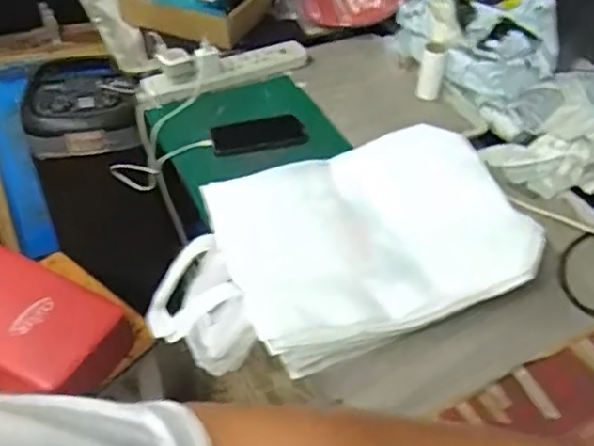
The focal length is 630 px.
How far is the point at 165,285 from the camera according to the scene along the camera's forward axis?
33.67 inches

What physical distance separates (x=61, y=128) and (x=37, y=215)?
499 millimetres

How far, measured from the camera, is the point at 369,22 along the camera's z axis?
1344mm

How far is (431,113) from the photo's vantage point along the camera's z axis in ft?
4.011

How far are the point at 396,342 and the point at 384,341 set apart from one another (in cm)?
2.0

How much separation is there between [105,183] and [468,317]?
72.3 centimetres

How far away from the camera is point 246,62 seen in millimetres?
1250

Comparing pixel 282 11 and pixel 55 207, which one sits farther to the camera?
pixel 282 11

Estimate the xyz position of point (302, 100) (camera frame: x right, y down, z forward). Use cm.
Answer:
(1.0, -24.4, 125.8)

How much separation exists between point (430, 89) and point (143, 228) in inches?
24.64

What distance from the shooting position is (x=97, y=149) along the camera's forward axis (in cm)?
131.2

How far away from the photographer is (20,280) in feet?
3.742

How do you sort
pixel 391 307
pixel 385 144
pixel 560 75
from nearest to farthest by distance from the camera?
pixel 391 307
pixel 385 144
pixel 560 75

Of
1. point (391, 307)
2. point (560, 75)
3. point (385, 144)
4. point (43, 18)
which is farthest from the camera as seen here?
point (43, 18)

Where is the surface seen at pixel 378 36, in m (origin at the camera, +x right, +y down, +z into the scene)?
(0.174, -0.399, 1.351)

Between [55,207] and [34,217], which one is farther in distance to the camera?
[34,217]

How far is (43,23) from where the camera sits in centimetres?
170.0

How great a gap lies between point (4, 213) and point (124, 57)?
0.733m

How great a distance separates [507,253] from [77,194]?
80.1cm

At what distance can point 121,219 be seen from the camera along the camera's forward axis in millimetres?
1252

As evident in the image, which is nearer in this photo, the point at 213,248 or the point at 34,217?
the point at 213,248

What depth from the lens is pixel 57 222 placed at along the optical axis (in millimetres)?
1262

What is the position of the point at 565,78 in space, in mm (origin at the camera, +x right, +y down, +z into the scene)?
(483, -260, 1139)
